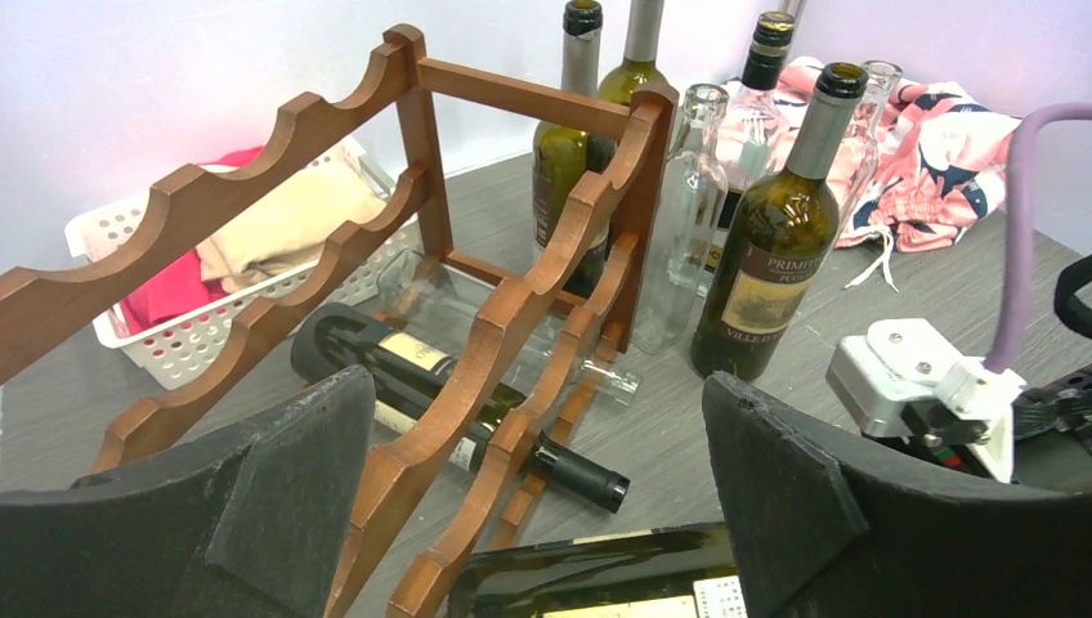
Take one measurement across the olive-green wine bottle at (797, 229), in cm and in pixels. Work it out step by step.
Physical size ≈ 7.3 cm
Edges: (739, 198), (830, 247)
Size in pixels = √((830 - 739)² + (247 - 198)²) = 103 px
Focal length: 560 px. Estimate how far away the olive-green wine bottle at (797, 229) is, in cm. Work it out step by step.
Depth = focal length × physical size / size in pixels = 560 × 7.3 / 103 = 39.7 cm
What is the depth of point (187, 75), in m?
0.551
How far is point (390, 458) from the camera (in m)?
0.206
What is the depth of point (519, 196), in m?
0.725
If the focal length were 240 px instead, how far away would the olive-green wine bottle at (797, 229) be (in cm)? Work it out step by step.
Depth = focal length × physical size / size in pixels = 240 × 7.3 / 103 = 17.0 cm
